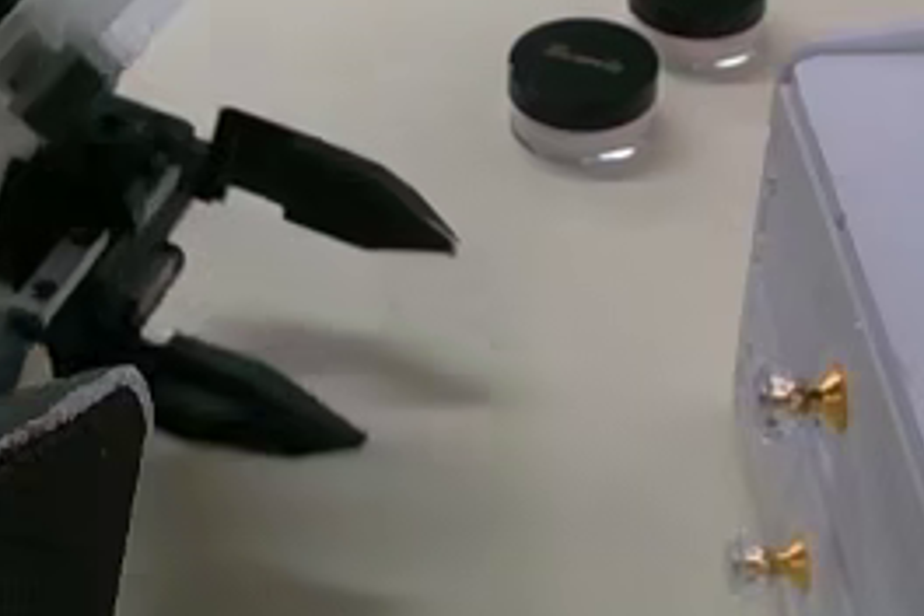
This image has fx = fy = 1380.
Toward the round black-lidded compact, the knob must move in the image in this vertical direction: up.
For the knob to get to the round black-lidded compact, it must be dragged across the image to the left.
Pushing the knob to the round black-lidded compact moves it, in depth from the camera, farther
